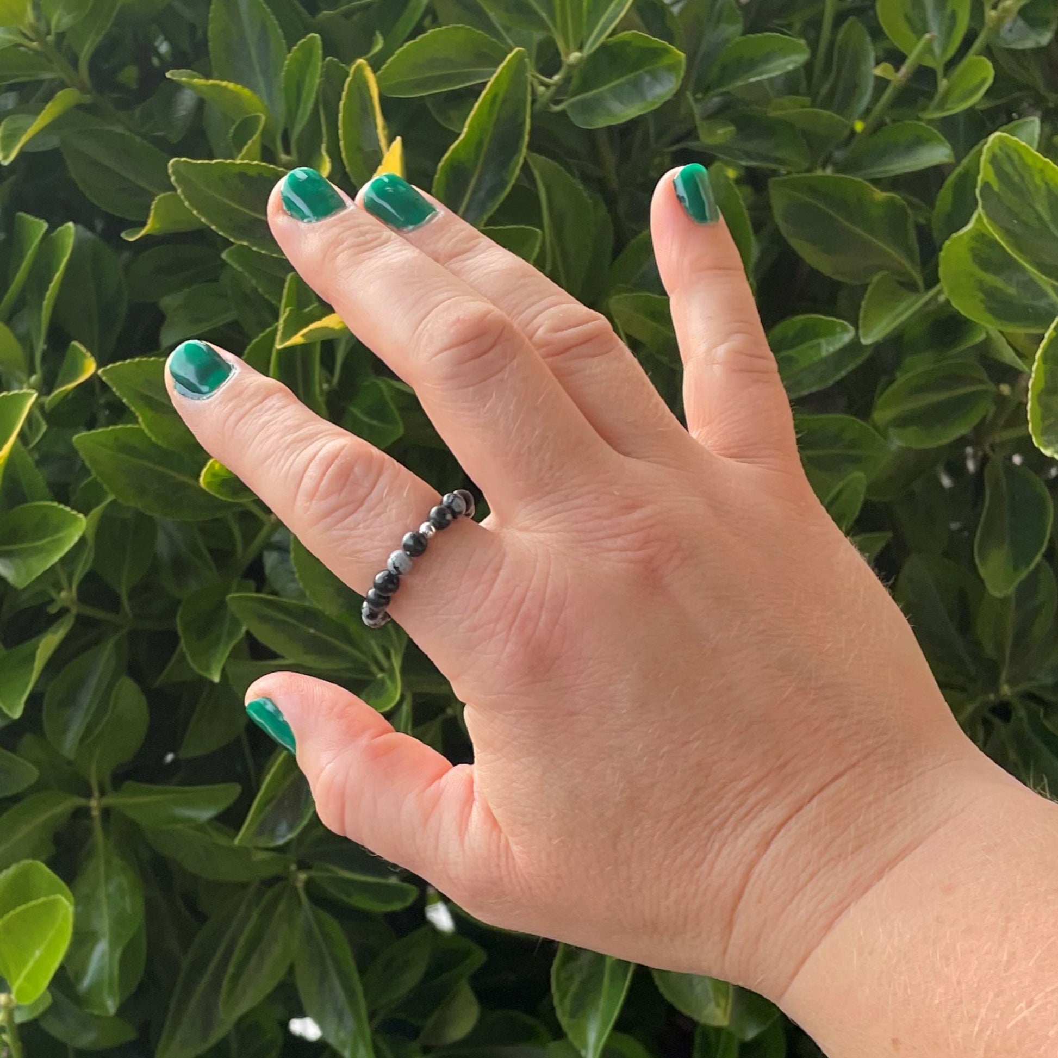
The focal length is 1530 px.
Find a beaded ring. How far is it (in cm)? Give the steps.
Position in the image: (411, 552)
Endpoints: (363, 618), (464, 489)
Size in pixels = sqrt((464 - 363)^2 + (618 - 489)^2) = 164 px
Physical size: about 2.2 cm
Depth = focal length * physical size / size in pixels = 1530 * 2.2 / 164 = 20.5 cm
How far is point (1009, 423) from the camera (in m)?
0.259
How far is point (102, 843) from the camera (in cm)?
24.2
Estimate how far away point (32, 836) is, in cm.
23.8
